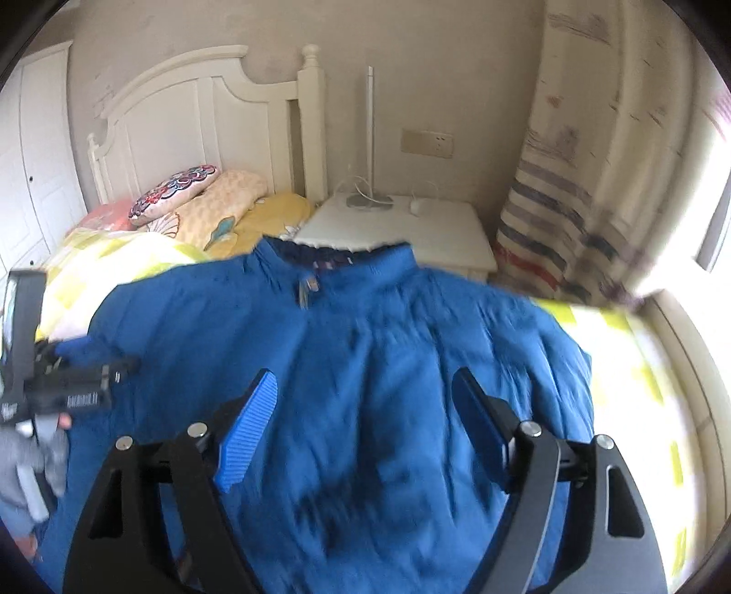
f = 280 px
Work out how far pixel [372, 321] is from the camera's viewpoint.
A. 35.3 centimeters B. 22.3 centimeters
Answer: B
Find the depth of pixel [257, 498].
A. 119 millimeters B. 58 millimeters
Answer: A
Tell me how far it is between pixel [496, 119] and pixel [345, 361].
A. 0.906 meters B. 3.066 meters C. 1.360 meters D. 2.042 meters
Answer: A
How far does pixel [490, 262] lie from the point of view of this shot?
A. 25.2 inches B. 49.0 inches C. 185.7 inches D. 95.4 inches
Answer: A
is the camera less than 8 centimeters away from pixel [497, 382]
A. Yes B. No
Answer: B
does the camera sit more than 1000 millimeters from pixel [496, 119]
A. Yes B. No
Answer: B
